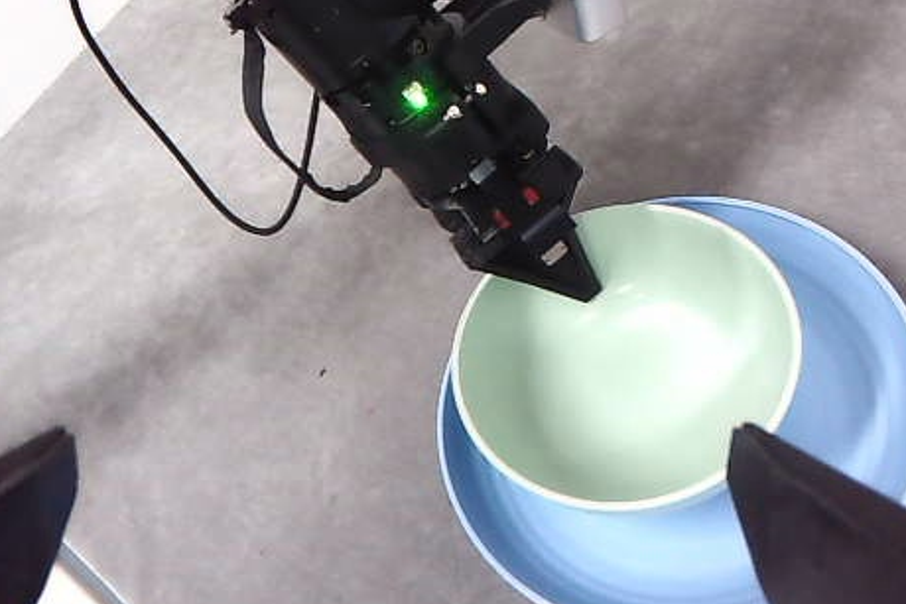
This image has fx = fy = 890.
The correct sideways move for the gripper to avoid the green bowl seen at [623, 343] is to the left.
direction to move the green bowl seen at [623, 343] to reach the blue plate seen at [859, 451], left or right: right
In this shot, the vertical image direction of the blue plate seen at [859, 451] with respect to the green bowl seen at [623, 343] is down.
